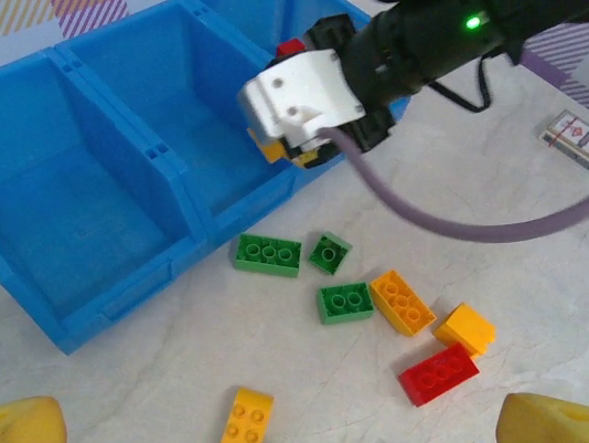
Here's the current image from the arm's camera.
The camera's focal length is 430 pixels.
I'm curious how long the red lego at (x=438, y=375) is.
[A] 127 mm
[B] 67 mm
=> [B] 67 mm
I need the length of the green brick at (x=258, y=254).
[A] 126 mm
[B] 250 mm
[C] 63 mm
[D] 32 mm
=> [C] 63 mm
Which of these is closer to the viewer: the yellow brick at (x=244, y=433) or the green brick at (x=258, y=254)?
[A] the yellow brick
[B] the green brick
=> [A] the yellow brick
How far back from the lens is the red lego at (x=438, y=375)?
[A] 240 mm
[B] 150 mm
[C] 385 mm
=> [C] 385 mm
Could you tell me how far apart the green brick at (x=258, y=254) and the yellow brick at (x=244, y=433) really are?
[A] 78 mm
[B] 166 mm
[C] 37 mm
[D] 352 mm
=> [B] 166 mm
